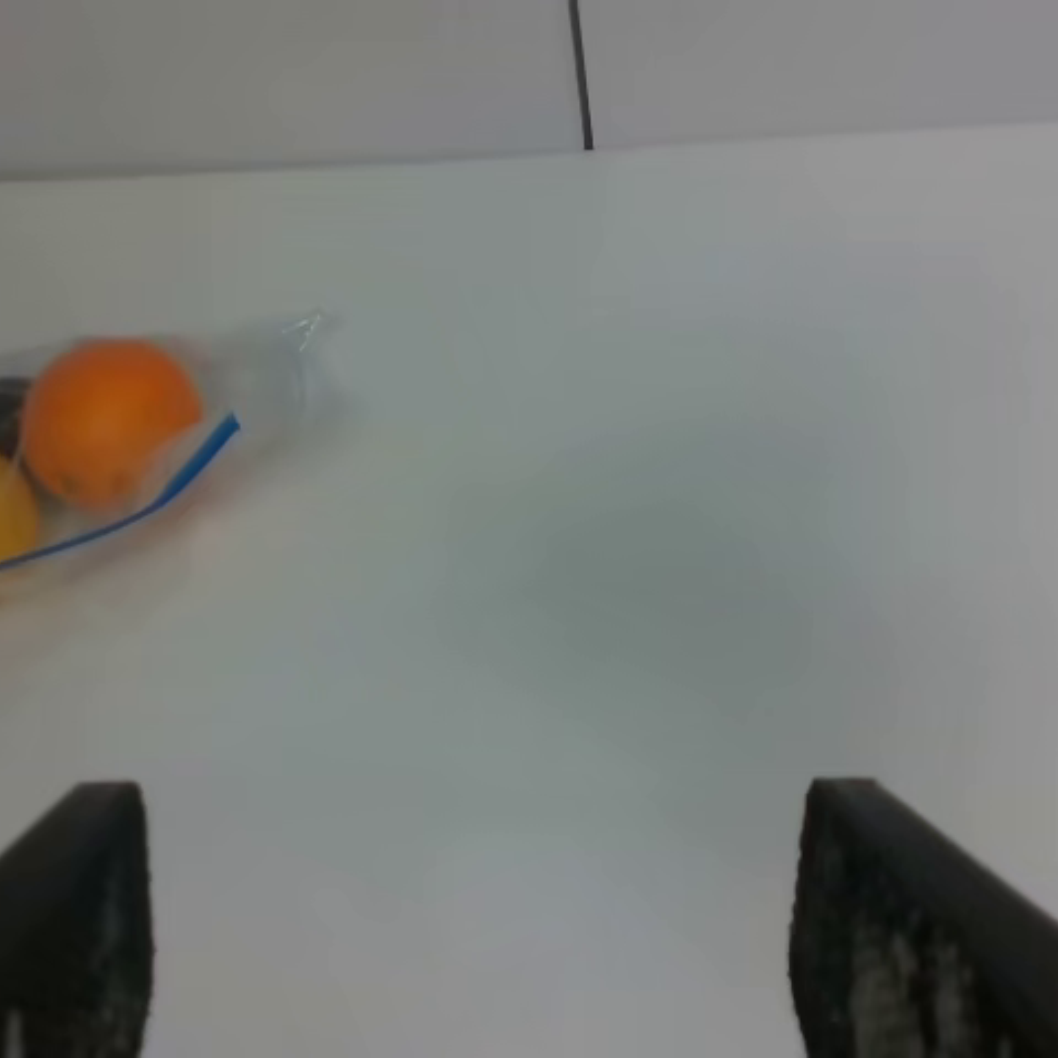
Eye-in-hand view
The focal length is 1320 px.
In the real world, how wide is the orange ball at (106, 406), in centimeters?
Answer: 7.6cm.
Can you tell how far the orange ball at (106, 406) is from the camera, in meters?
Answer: 0.555m.
